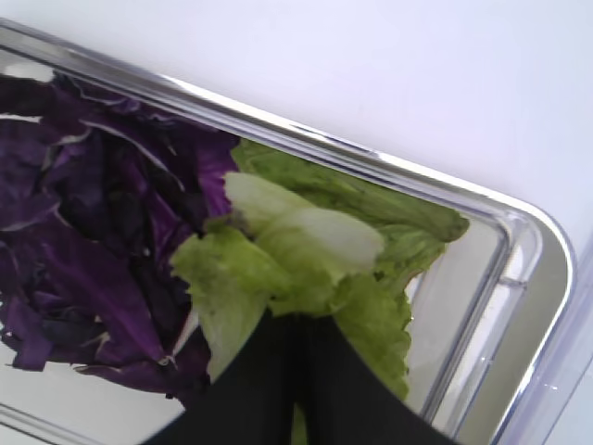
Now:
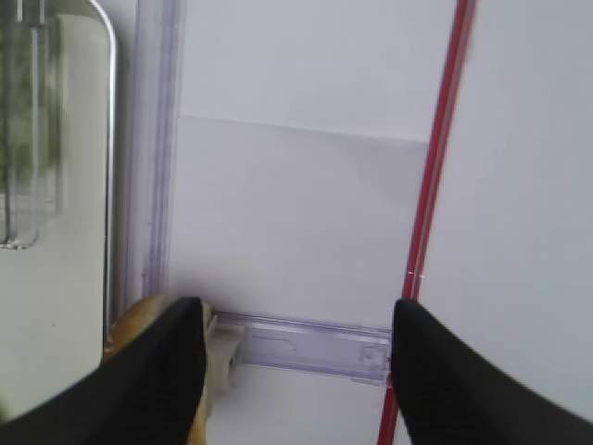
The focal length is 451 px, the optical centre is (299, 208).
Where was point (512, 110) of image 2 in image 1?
out of view
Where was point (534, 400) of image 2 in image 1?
on the gripper
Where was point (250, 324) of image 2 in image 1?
out of view
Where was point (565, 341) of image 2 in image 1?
out of view
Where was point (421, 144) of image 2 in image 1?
out of view
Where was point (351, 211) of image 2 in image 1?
out of view
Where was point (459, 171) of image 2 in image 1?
out of view
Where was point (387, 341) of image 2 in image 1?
on the gripper
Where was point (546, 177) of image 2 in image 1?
out of view
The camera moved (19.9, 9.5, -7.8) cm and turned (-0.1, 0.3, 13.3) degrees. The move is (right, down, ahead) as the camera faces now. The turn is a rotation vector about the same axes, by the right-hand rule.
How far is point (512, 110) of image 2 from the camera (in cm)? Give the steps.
In image 1: out of view, so can't triangulate
Depth: about 26.2 cm
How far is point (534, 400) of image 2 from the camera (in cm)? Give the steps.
In image 1: it moves with the camera, so can't triangulate
Depth: about 7.3 cm
